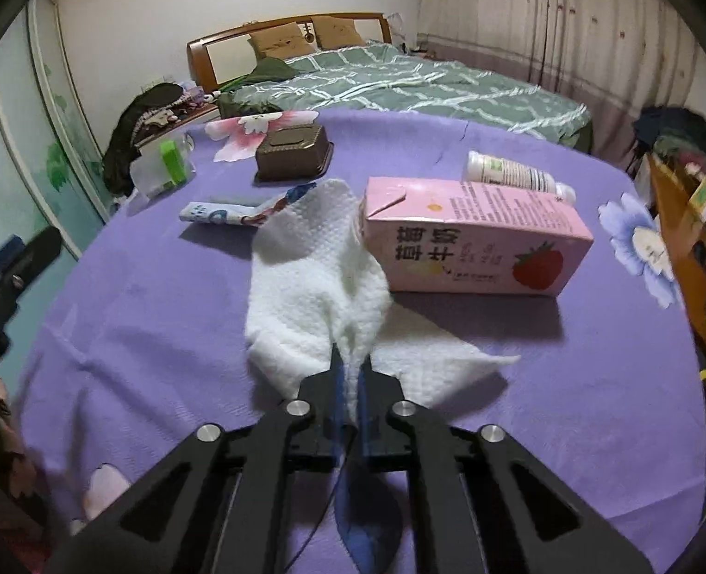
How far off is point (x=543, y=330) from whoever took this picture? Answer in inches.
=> approx. 5.2 inches
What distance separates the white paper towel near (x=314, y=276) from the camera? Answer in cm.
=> approx. 15.3 centimetres
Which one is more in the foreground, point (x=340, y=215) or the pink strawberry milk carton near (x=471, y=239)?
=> the pink strawberry milk carton near (x=471, y=239)
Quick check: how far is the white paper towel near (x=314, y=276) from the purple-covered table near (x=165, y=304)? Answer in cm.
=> approx. 10.6 centimetres
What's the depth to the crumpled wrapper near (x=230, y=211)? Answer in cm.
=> approx. 18.2 centimetres
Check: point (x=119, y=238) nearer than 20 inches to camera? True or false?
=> true
